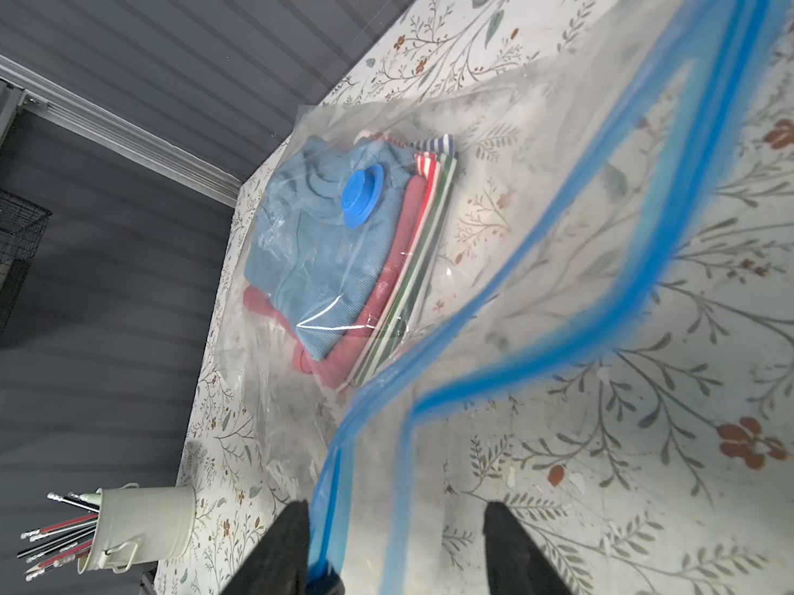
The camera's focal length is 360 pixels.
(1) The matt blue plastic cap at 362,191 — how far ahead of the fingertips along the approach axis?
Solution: Approximately 22.9 centimetres
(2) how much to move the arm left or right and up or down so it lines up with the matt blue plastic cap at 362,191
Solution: Left by 3.1 centimetres, then up by 4.3 centimetres
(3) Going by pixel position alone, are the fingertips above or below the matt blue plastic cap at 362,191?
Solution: Below
